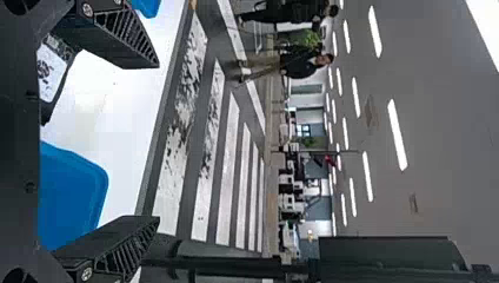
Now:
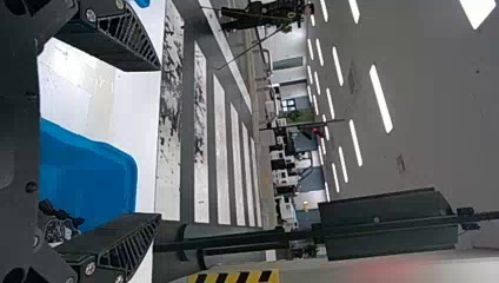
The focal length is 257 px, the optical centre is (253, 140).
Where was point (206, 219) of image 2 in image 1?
[203, 237]
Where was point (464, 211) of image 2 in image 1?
[479, 269]
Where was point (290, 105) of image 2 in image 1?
[304, 130]
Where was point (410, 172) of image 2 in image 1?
[422, 215]
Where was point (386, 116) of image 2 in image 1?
[401, 153]
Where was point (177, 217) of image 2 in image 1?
[173, 231]
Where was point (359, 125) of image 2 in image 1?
[373, 159]
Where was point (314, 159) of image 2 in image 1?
[324, 188]
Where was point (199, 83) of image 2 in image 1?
[215, 99]
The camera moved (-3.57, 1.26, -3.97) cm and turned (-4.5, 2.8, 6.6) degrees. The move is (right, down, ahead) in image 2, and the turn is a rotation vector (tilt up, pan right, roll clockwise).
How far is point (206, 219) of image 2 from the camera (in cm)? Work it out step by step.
In image 1: (203, 237)
Lens distortion: small
Corrected for the turn = (203, 237) rotated by (4.5, -2.8, -6.6) degrees = (202, 221)
Disparity in x = 202 - 206 = -4 px, too small to triangulate
Depth: about 286.4 cm
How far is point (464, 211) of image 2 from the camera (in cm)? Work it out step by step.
In image 1: (479, 269)
Lens distortion: small
Corrected for the turn = (479, 269) rotated by (4.5, -2.8, -6.6) degrees = (462, 216)
Disparity in y = 216 - 211 = 5 px, too small to triangulate
Depth: about 134.3 cm
